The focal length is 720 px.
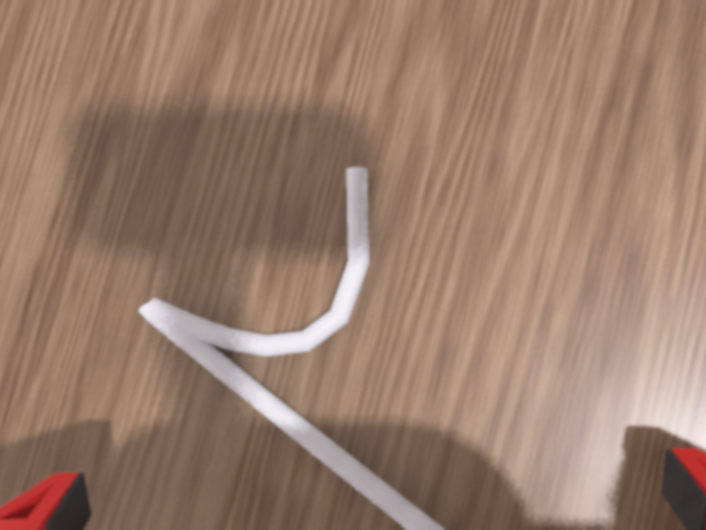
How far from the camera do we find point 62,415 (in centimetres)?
17.5

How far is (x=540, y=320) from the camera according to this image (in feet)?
0.505

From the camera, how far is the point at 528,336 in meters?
0.154

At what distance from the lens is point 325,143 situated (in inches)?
6.69

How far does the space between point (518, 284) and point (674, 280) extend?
0.104 feet

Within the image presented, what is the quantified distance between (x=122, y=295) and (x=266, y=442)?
51 mm

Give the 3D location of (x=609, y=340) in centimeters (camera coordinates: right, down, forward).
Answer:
(5.4, 1.6, 15.0)

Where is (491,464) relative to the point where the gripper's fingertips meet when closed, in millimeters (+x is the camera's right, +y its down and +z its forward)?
(25, 2, 18)

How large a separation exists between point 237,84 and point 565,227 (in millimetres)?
86

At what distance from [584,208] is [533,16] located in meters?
0.046

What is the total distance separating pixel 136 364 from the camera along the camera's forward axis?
0.173 metres

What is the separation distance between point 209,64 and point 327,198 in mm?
47

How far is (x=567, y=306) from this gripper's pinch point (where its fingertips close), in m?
0.056

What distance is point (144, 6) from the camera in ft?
0.609

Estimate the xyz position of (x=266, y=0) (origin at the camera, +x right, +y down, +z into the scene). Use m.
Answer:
(-0.021, -0.066, 0.178)

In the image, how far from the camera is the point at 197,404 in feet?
0.551

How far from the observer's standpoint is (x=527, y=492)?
0.150 m

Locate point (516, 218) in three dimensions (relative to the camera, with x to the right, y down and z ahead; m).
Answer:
(0.036, -0.010, 0.158)

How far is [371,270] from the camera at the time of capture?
6.43 inches

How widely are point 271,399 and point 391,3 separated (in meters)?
0.097
